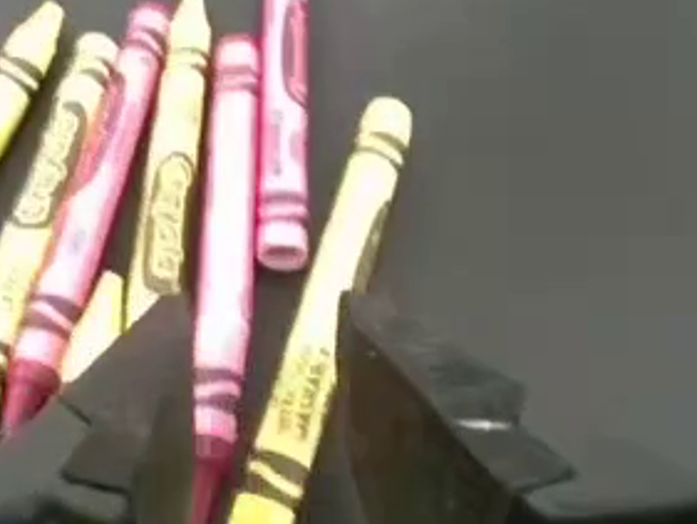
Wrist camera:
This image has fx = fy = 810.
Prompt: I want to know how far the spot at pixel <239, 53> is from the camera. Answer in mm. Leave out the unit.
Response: 152

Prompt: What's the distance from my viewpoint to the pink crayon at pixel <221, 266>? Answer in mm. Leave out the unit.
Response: 130

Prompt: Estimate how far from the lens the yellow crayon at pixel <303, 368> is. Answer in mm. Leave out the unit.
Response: 124

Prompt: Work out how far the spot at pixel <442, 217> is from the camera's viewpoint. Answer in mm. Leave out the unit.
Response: 148

